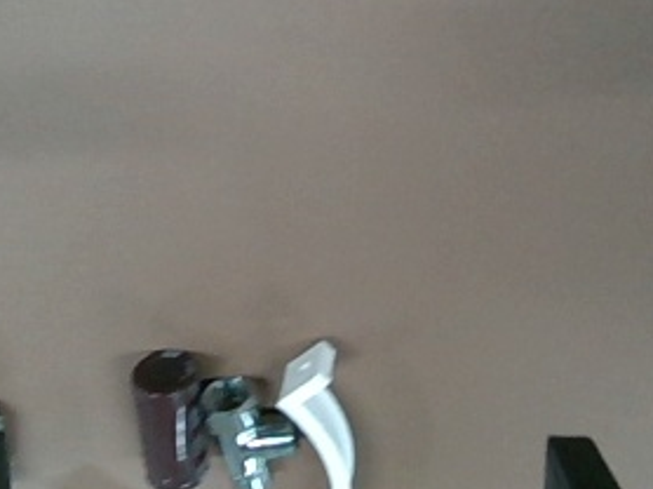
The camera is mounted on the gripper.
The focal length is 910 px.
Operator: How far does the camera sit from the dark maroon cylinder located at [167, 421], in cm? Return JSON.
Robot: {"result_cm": 41.0}
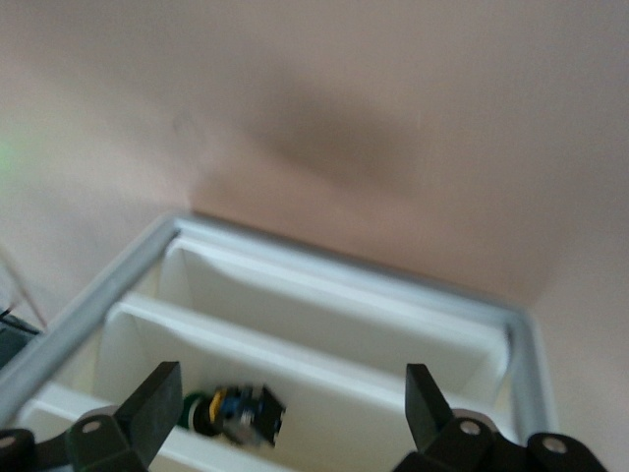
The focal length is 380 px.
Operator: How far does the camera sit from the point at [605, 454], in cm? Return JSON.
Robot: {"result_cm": 34.2}
